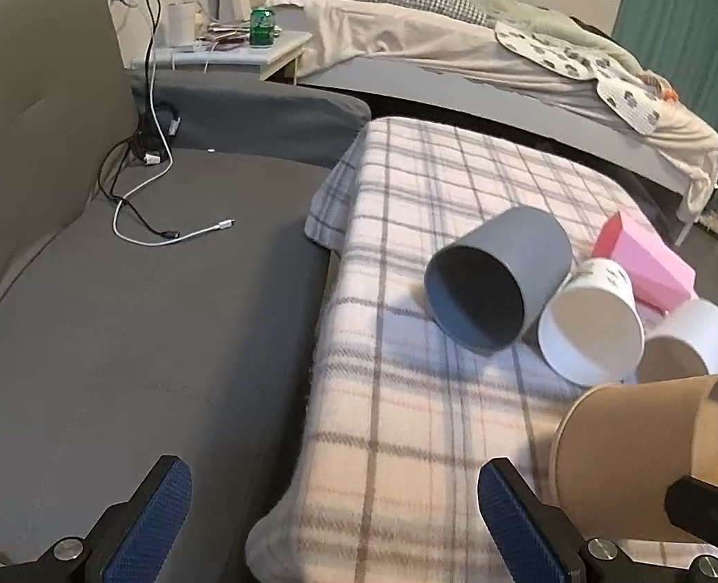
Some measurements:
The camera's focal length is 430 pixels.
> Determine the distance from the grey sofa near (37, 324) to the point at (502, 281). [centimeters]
57.0 centimeters
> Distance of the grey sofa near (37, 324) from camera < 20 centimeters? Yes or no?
no
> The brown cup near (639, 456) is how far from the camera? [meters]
0.136 meters
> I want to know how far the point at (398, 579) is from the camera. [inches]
6.2 inches
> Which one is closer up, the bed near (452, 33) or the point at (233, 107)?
the point at (233, 107)
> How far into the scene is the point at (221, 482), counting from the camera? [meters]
0.374 meters
